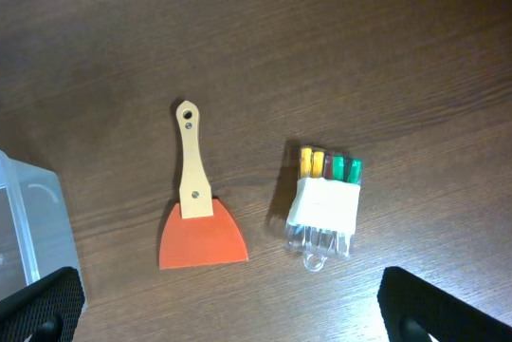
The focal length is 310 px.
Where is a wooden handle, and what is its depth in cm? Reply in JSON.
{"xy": [198, 209], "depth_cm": 33.2}
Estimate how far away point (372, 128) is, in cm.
35.3
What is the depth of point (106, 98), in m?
0.37
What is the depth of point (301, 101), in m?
0.36
